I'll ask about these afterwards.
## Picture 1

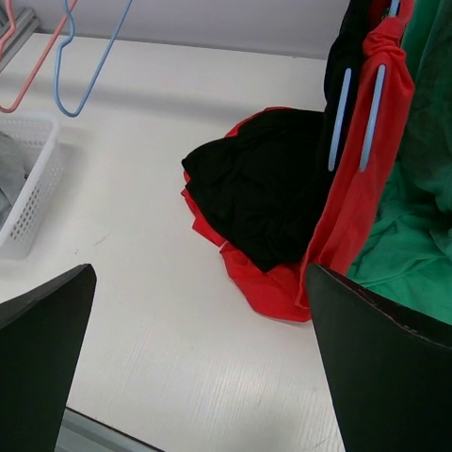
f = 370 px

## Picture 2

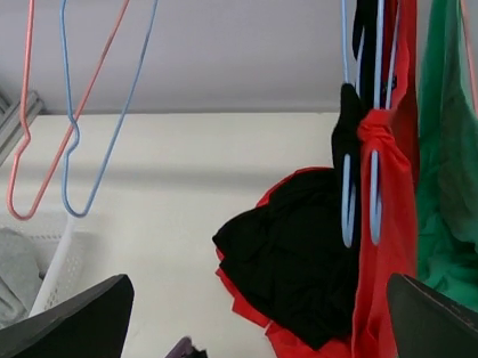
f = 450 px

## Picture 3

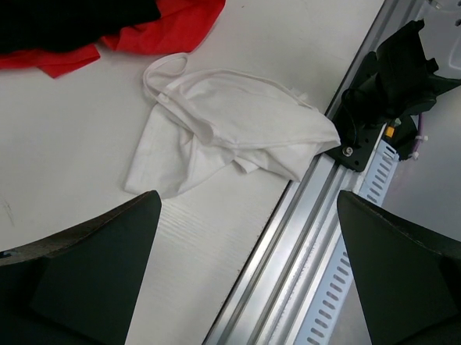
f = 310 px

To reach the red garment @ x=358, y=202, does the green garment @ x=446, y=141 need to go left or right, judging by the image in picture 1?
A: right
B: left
B
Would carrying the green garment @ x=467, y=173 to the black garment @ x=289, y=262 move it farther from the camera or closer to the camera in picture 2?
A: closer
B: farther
B
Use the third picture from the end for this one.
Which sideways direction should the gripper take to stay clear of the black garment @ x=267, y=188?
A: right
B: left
B
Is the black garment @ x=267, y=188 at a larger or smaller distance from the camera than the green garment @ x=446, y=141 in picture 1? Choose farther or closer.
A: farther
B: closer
A
